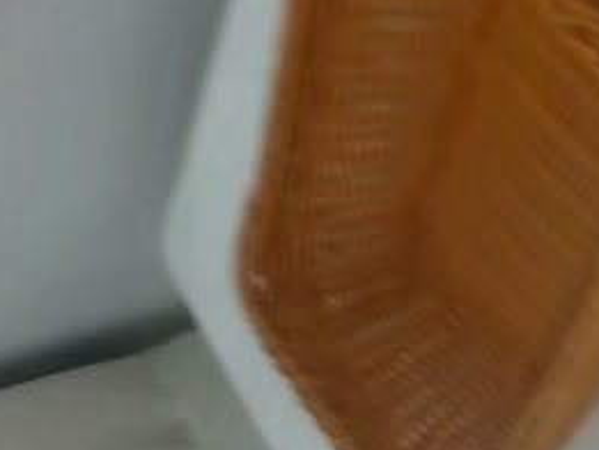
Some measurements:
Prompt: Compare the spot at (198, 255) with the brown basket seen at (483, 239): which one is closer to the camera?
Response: The closer one is the brown basket seen at (483, 239).

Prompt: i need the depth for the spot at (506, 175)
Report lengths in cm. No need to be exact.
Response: Maybe 56 centimeters.

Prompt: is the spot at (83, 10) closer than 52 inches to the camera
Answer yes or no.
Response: Yes.

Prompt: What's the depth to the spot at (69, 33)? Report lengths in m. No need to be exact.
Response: That's 0.75 meters.

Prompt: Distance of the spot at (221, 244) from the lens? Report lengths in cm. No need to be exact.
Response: Roughly 82 centimeters.

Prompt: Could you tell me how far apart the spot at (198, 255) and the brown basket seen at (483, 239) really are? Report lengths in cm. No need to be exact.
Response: 31 centimeters

